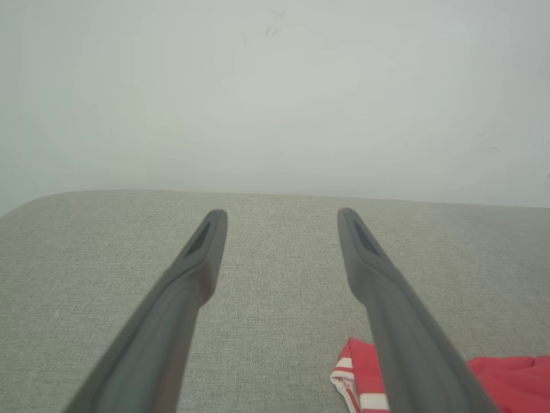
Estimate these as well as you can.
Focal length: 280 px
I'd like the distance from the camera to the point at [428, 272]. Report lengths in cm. 32.0 cm
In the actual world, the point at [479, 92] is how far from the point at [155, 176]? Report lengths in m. 0.732 m
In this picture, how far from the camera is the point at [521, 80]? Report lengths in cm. 53.8 cm
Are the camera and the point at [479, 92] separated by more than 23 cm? Yes
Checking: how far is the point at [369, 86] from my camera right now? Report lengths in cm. 55.1 cm
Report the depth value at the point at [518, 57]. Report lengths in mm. 516 mm
